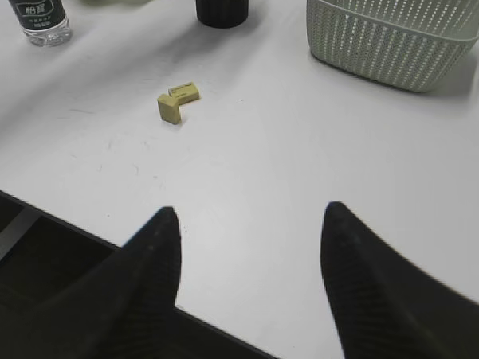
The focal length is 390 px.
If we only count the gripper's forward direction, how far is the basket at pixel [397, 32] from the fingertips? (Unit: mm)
342 mm
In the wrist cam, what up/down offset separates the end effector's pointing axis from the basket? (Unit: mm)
16 mm up
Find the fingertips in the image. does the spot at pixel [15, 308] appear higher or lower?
lower
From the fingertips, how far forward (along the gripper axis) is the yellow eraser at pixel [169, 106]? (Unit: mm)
315 mm
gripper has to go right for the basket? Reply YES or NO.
YES
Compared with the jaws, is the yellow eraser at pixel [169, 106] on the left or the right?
left
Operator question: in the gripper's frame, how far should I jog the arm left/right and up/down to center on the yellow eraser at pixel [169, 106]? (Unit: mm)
86 mm left; 57 mm down
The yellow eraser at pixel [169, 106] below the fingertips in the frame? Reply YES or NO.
NO
